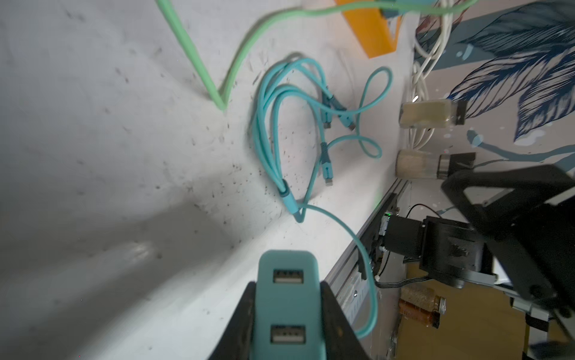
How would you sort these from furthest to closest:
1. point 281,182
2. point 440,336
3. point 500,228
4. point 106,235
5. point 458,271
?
point 440,336
point 458,271
point 500,228
point 281,182
point 106,235

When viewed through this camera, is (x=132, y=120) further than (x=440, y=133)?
No

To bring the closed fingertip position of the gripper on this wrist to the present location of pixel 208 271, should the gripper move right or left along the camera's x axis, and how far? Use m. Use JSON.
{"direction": "left", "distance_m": 0.046}

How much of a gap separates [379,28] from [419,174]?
317mm

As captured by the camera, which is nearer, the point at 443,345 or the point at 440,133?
the point at 440,133

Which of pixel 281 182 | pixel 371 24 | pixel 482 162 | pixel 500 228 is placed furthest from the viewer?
pixel 482 162

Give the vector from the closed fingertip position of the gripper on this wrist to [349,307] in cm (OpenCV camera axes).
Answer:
(9.5, 13.4, 20.8)

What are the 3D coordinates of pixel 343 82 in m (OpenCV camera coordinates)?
(0.062, -0.095, 0.220)

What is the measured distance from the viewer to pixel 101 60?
0.073 m

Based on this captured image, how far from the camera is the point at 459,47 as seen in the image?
0.467 meters

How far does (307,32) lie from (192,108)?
117mm

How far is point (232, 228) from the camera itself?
0.129 m

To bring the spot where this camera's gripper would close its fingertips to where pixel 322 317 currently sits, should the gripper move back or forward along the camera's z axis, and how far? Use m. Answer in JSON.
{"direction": "back", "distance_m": 0.018}

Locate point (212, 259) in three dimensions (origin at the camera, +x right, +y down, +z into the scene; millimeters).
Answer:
(-44, 47, 120)

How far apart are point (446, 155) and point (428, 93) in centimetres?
21.8

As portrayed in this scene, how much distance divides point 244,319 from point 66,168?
0.079 m

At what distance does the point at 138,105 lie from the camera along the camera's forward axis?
8.3 cm

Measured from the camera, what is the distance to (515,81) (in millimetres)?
425

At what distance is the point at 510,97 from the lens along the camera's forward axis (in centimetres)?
43.8

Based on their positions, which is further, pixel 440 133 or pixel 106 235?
pixel 440 133

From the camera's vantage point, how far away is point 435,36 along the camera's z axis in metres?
0.488

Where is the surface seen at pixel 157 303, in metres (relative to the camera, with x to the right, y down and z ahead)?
(-0.064, 0.059, 0.100)

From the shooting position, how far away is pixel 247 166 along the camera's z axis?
131mm

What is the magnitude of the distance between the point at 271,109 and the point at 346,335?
12.3cm

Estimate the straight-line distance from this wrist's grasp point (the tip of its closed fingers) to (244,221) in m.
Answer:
0.054

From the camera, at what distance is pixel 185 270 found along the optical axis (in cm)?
10.9
